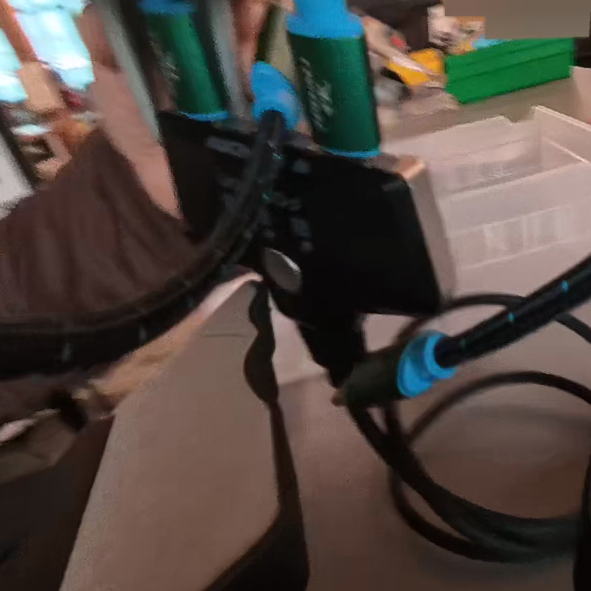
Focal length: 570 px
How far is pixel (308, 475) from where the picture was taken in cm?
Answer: 31.5cm
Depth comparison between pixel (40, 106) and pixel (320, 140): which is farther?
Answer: pixel (40, 106)
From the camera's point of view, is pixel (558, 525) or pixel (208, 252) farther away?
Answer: pixel (558, 525)
